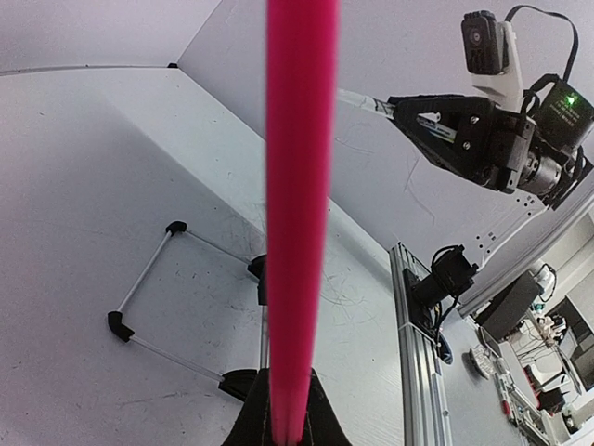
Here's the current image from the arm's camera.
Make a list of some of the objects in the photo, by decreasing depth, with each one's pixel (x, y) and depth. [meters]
- black plastic corner connector: [256, 267], 0.366 m
- black plastic corner connector: [175, 227], 0.330 m
- white rod: [264, 334], 0.312 m
- white rod: [198, 369], 0.232 m
- white rod: [364, 102], 0.215 m
- black plastic corner connector: [115, 323], 0.206 m

